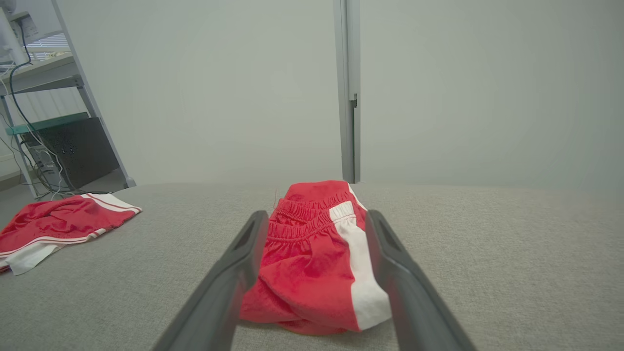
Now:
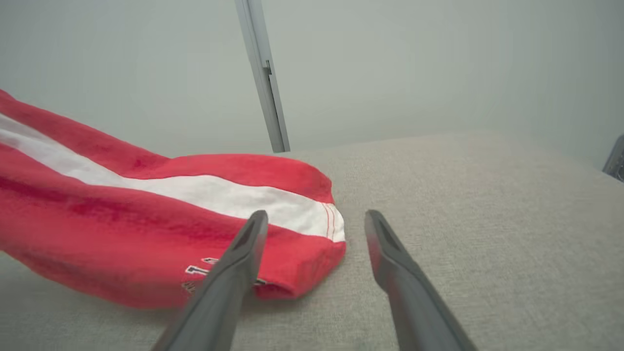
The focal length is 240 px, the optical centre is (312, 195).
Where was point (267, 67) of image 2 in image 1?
[353, 100]
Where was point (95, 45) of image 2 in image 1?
[209, 68]
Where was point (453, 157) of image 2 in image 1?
[562, 222]
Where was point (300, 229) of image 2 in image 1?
hidden
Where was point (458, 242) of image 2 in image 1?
[578, 325]
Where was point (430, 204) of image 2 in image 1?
[542, 274]
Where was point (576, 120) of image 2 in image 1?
out of view
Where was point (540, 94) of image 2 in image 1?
out of view
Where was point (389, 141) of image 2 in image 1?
[482, 191]
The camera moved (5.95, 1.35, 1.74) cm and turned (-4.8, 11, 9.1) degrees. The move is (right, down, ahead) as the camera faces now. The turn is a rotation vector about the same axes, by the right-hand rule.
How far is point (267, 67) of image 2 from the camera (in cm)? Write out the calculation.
Match in image 1: (353, 100)
Lens distortion: small
With the camera's turn undone = (353, 100) rotated by (4.8, -11, -9.1) degrees = (290, 75)
Disparity in x = 290 - 267 = 23 px
Pixels from centre = 290 - 312 = -22 px
Depth = (focal length * move right - pixels from centre * move ahead) / disparity = (240 * 5.95 - (-22) * 1.74) / 23 = (1428 - (-38.28)) / 23 = 1466.28 / 23 = 63.8 cm
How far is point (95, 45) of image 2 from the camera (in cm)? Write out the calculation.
Match in image 1: (209, 68)
Lens distortion: too large to triangulate
Depth by eye ≈ 60.7 cm
